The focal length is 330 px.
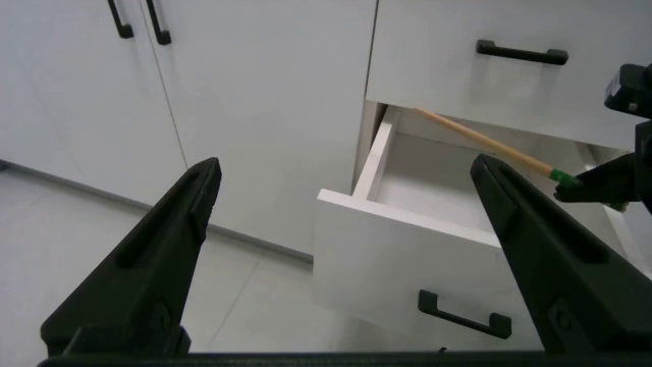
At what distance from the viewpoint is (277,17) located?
0.48 metres

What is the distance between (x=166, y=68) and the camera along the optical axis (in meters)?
0.60

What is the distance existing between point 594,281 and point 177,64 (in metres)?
0.65

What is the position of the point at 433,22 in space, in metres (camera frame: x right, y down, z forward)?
(0.141, -0.215, 0.431)

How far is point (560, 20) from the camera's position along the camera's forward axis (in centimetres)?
39.1

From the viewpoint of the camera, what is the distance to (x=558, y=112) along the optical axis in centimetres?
45.2

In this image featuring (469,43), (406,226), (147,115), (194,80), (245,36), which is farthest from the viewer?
(147,115)

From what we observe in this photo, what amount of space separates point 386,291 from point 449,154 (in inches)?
16.08

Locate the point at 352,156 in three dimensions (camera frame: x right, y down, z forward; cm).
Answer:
(5.0, -5.7, 59.1)

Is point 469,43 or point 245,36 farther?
point 245,36

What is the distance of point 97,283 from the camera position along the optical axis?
0.244 ft

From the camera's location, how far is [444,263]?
0.35 metres

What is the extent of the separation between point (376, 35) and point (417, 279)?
0.33 m

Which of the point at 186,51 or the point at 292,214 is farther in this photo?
the point at 292,214

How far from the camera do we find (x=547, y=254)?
0.09 metres

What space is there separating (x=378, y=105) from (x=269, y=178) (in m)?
0.27

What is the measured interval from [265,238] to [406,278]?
476 millimetres

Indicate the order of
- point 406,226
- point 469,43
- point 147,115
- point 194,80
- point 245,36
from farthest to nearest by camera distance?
point 147,115 > point 194,80 > point 245,36 > point 469,43 > point 406,226

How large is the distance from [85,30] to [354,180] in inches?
22.04

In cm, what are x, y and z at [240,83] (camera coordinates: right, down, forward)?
(-14.3, -18.0, 57.0)

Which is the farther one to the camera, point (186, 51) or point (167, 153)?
point (167, 153)

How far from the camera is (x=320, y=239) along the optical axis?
15.56 inches

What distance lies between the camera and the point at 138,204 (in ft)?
3.18
